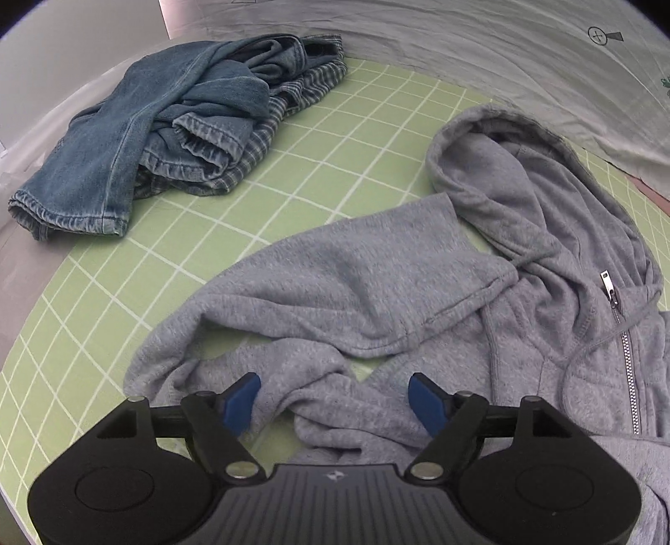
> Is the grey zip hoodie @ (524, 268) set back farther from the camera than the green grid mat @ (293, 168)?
no
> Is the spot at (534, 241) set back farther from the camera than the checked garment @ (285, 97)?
no
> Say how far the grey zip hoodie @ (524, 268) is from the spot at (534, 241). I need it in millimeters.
22
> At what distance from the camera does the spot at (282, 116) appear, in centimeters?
28
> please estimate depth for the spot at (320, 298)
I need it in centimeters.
17
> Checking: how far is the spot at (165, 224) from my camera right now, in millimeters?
225
